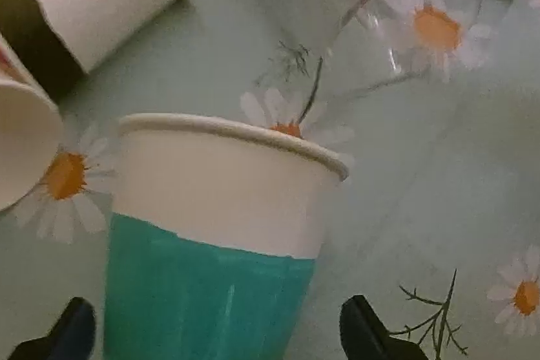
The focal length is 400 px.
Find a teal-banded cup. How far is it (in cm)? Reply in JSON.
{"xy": [217, 209], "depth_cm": 9.4}
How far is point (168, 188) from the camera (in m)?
0.096
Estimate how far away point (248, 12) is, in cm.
18.1
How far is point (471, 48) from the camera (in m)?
0.160
